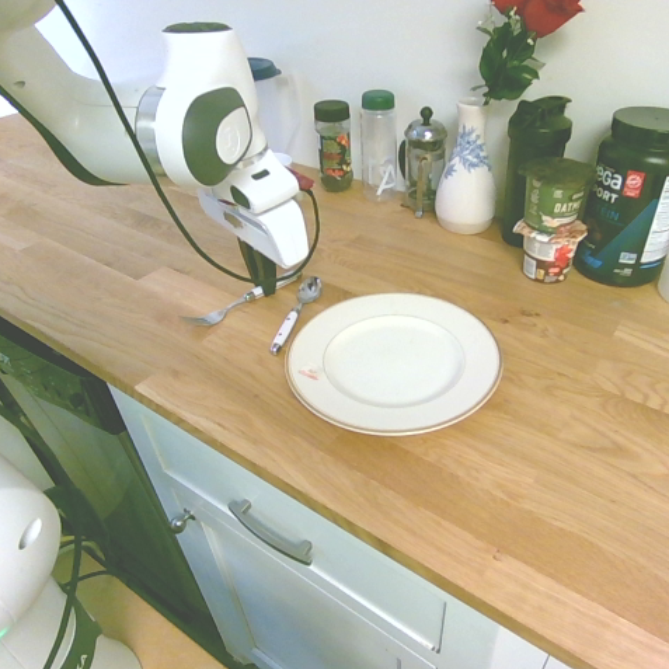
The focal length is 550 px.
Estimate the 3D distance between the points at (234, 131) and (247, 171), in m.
0.08
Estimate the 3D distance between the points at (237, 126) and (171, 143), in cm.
7.2
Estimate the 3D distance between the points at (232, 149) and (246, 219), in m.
0.15
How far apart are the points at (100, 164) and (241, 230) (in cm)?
19.6
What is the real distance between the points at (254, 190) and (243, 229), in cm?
9.5
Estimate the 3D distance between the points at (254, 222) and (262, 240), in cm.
2.4
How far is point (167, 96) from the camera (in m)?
0.50
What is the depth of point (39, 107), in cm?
47.5
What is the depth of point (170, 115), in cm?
49.7
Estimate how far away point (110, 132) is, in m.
0.51
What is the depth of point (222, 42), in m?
0.54
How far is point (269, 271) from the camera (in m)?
0.75
